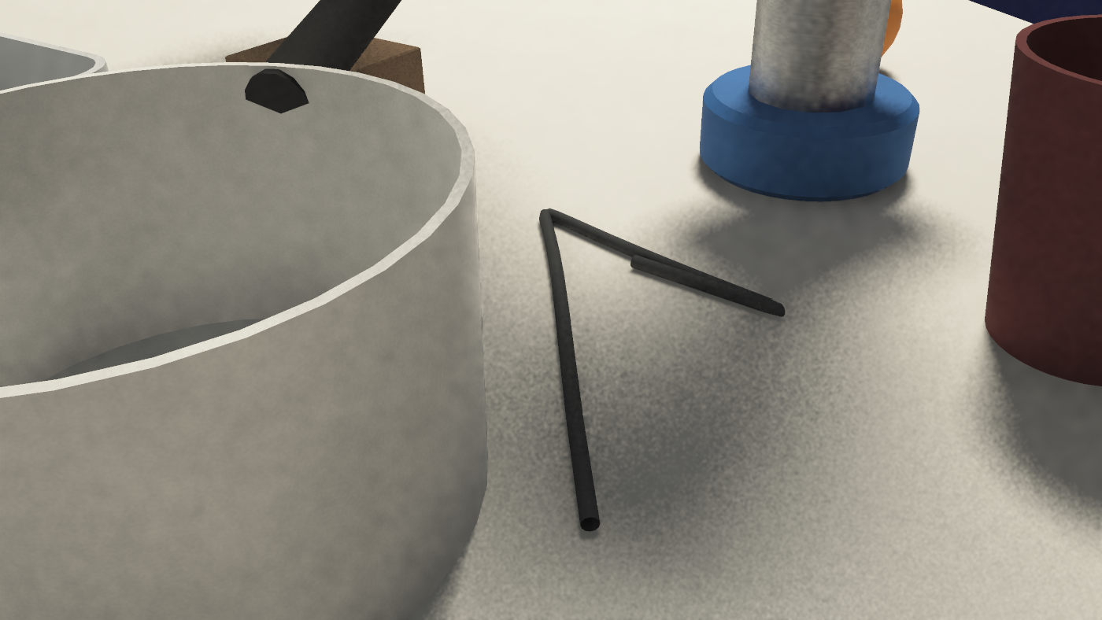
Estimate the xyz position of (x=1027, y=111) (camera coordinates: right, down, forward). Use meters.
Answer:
(0.139, -0.058, 0.265)

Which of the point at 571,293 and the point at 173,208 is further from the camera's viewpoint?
the point at 571,293

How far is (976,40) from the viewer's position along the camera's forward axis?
597mm

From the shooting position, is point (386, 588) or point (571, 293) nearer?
point (386, 588)

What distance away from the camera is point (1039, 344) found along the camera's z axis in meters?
0.29

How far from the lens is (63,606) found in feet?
0.54

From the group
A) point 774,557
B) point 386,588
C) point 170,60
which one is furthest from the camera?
point 170,60

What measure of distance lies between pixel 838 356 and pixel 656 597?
121mm

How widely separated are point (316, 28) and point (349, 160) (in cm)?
4.8

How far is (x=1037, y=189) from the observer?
269 mm

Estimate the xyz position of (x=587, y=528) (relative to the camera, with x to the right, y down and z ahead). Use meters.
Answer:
(0.010, 0.058, 0.242)

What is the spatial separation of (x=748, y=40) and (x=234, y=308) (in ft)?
1.37

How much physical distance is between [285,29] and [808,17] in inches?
16.46

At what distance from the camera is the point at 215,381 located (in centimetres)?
15.3

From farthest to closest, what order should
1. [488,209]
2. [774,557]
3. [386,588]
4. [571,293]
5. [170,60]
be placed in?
[170,60], [488,209], [571,293], [774,557], [386,588]

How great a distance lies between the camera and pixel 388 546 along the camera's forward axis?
202 millimetres

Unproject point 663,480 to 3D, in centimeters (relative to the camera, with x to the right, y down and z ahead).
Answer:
(3.2, 4.8, 25.7)

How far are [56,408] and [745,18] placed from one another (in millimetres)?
600

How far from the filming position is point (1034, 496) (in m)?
0.25

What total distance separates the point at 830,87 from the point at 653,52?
21.9cm

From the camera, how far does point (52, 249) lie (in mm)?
286

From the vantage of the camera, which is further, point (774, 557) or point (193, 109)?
point (193, 109)

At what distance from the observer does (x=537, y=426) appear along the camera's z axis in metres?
0.28
